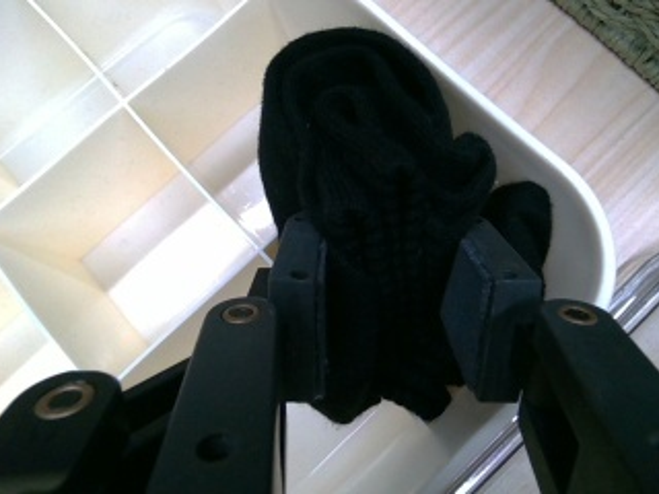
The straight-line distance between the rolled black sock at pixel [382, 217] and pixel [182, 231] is 11.3 centimeters.
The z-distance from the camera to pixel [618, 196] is 16.3 centimeters.
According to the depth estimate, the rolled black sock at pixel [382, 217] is 8.4 centimeters from the camera.
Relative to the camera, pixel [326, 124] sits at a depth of 8.8 centimeters.
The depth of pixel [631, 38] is 16.5 centimeters.
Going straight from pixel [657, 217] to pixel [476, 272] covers 12.7 centimeters.
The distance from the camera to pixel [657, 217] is 16.0 centimeters.
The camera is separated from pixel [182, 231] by 17.6 centimeters.
